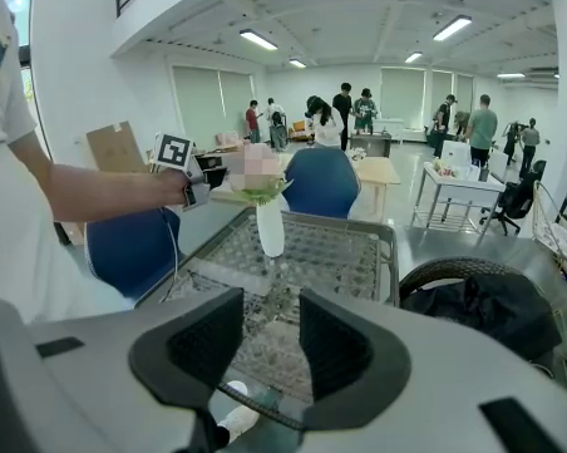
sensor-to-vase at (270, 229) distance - 51 cm
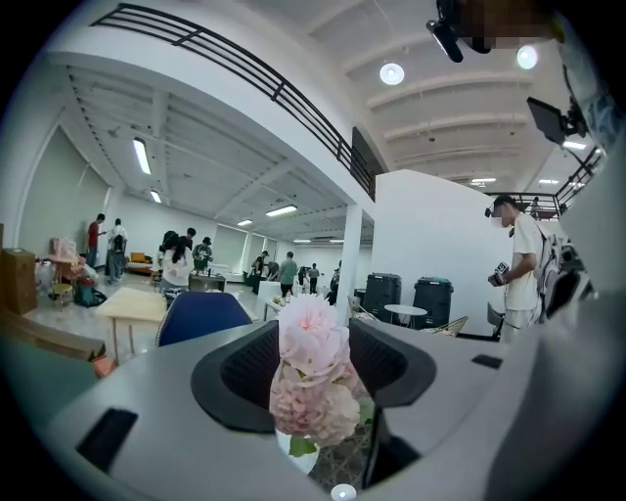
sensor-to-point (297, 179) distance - 249 cm
